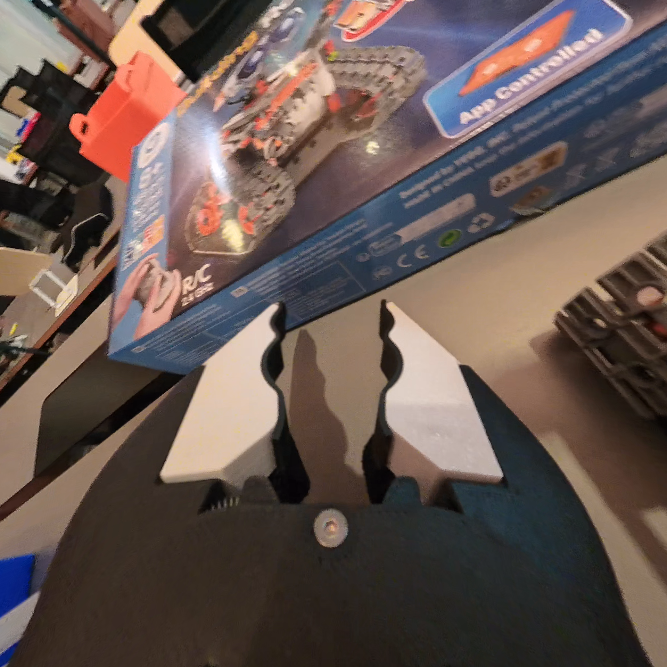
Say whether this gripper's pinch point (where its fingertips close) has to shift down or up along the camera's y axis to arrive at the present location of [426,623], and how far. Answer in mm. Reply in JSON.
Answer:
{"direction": "down", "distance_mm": 56}

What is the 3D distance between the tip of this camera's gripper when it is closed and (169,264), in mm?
107

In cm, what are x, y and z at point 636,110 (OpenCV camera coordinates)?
(10.4, -7.6, 9.5)

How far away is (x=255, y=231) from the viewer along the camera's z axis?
13.9 cm

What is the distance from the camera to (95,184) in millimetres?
1579

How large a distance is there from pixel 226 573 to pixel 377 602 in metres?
0.023

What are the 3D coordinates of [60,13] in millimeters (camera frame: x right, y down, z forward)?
(-1755, -2061, 1799)

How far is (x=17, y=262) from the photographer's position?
1.369 meters

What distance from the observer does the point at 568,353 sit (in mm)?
114

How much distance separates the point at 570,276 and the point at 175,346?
8.33 inches

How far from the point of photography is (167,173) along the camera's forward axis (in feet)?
0.696

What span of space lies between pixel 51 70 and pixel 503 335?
391.2 centimetres

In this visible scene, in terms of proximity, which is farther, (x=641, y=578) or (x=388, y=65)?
(x=388, y=65)

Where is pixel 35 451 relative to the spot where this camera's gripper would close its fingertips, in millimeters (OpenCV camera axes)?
(-351, 154, 178)

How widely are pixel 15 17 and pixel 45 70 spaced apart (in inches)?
195.39

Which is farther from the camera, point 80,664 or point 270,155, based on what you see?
point 270,155

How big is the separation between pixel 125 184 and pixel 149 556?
2097 mm

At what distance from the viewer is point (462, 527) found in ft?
0.161

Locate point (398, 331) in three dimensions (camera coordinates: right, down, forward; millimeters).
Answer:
(25, -1, 108)

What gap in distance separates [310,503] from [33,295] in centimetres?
270.0

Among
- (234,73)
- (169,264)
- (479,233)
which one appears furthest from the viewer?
(234,73)

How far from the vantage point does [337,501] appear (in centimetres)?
14.3

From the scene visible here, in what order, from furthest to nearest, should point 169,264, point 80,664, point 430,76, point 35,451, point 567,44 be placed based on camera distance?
point 35,451 → point 169,264 → point 430,76 → point 567,44 → point 80,664

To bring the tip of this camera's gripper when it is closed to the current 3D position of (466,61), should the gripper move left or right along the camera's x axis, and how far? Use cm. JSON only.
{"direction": "right", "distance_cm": 4.9}

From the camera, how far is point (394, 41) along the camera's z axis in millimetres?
125

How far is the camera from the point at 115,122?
1056 mm

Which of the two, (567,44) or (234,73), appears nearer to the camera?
(567,44)
